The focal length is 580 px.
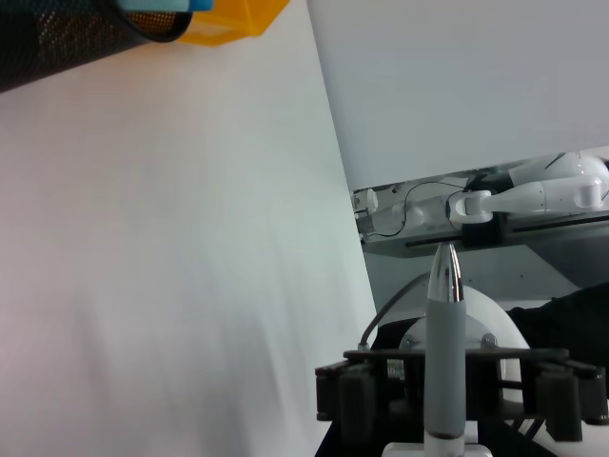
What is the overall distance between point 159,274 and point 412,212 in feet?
5.001

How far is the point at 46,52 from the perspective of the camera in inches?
9.47

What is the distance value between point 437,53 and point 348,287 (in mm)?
304

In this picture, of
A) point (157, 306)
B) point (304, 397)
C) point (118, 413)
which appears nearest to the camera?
point (118, 413)

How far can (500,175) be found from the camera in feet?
6.286

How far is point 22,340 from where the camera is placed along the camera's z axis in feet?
0.917

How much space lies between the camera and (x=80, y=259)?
32.1cm

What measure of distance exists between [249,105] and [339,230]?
0.228 metres

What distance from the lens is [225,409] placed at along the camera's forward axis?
429 millimetres

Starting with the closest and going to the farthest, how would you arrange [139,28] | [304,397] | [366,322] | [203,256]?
[139,28]
[203,256]
[304,397]
[366,322]

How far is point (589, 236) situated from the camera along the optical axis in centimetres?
182.6

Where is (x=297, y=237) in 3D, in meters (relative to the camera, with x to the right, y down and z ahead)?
(-0.001, 0.007, 0.594)

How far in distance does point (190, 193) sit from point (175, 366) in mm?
125

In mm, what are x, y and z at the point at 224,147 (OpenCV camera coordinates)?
(-62, -70, 484)

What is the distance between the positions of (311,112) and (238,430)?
385 millimetres

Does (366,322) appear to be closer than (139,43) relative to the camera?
No

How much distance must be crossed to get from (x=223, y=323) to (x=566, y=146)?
0.479 meters

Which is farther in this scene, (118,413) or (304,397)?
(304,397)

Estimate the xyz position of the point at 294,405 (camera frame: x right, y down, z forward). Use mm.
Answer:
(-3, 160, 532)

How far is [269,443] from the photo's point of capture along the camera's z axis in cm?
48.1

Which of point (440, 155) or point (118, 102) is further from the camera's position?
point (440, 155)

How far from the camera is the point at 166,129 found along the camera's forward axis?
414 mm

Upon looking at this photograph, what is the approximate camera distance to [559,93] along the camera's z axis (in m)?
0.674
